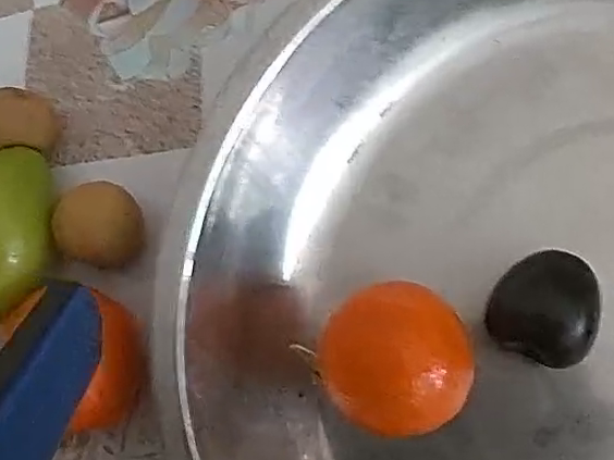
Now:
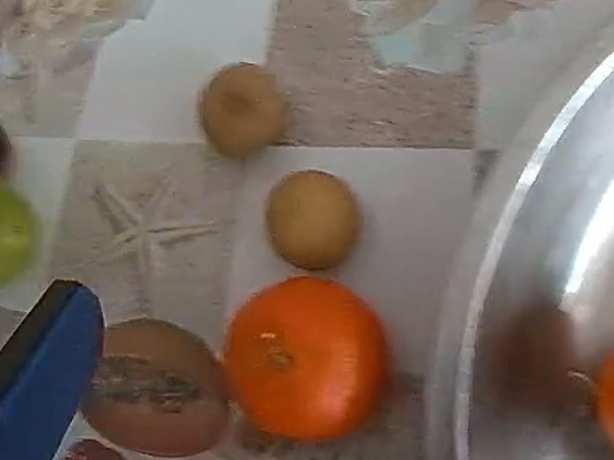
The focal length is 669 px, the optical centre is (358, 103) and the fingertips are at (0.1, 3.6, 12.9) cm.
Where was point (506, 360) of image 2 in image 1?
[234, 340]
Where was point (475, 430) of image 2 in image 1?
[203, 407]
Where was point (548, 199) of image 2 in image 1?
[247, 184]
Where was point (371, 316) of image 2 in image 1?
[123, 312]
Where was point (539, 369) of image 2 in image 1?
[267, 345]
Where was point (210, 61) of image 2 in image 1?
out of view
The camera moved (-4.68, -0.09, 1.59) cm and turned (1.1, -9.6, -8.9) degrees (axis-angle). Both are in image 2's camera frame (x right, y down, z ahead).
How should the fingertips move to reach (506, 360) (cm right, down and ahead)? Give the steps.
Same point in image 1: (234, 340)
Lens distortion: too large to triangulate
Estimated depth ≈ 14.0 cm
Right of the camera ≈ 3.3 cm
Down from the camera ≈ 5.8 cm
Offset = (right, down, depth) - fingertips = (3.3, 5.8, 14.0) - (0.1, 3.6, 12.9) = (3.2, 2.2, 1.1) cm
Between the fingers? no
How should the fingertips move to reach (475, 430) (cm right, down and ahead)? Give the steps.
Same point in image 1: (203, 407)
Lens distortion: too large to triangulate
Estimated depth ≈ 12.6 cm
Right of the camera ≈ 2.4 cm
Down from the camera ≈ 6.8 cm
Offset = (right, down, depth) - fingertips = (2.4, 6.8, 12.6) - (0.1, 3.6, 12.9) = (2.3, 3.2, -0.3) cm
Between the fingers? no
